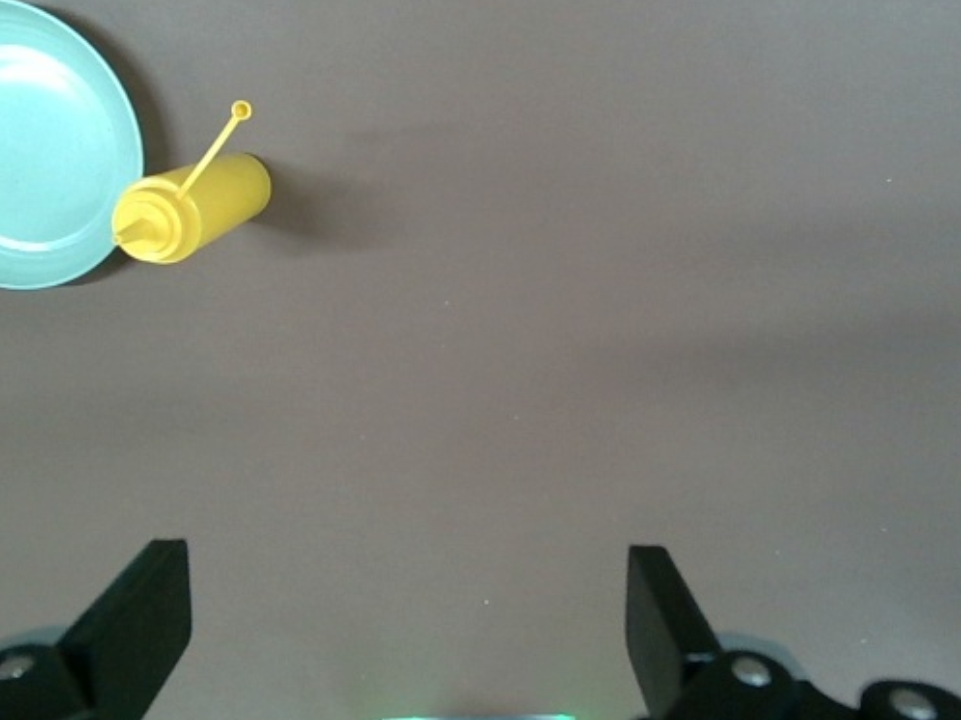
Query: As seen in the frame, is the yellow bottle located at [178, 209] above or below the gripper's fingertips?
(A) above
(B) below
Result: A
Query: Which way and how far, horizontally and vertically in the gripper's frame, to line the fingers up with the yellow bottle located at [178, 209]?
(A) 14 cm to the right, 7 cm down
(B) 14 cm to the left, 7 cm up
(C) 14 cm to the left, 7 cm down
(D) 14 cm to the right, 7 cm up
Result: B
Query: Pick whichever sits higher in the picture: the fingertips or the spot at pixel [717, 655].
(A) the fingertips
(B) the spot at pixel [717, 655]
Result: A
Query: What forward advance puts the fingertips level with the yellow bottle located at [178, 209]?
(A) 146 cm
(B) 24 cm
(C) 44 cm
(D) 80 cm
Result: B
